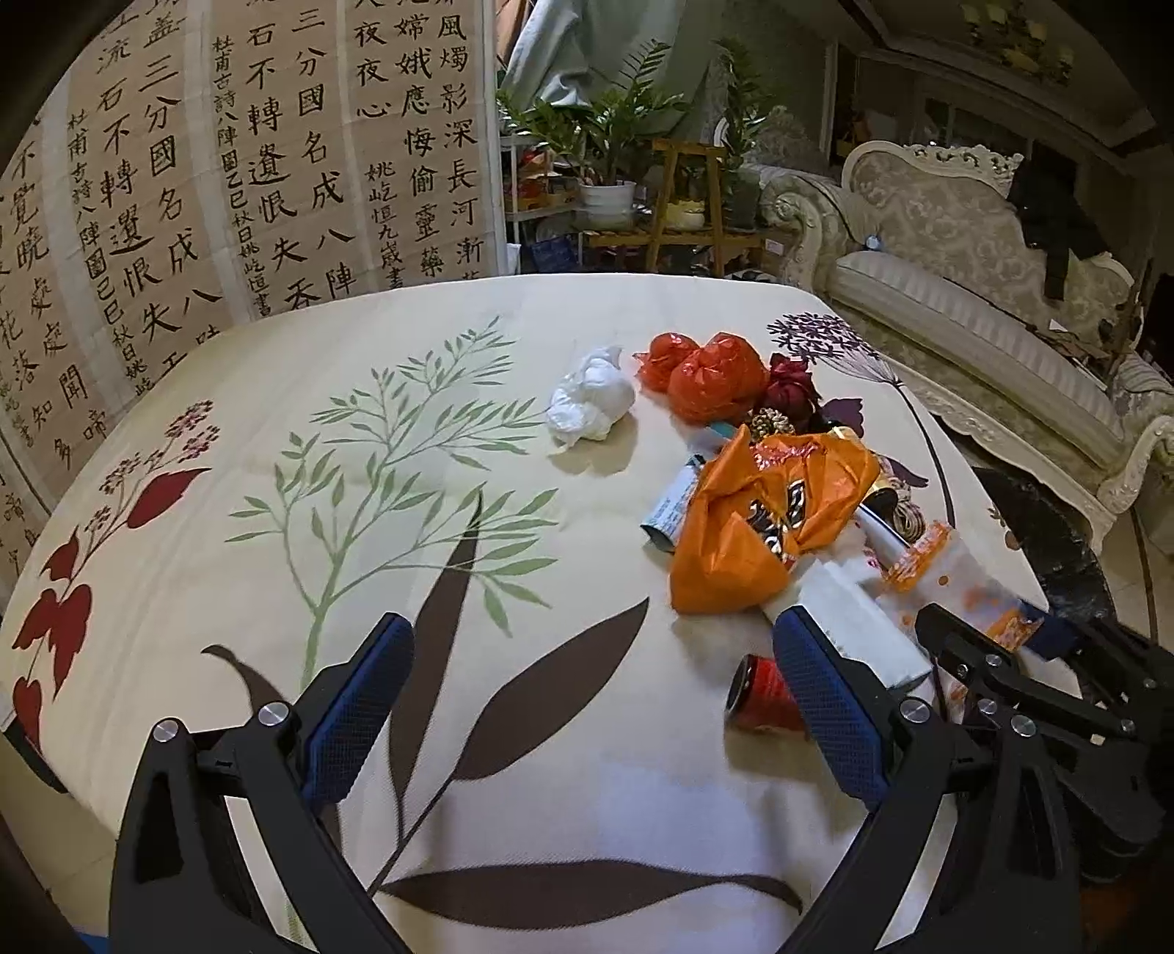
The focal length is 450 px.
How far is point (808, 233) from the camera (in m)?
1.27
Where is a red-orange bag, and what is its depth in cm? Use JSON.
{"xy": [817, 478], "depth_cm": 15.8}
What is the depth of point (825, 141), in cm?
289.9
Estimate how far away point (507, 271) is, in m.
1.03
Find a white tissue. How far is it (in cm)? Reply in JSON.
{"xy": [596, 392], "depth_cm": 21.7}
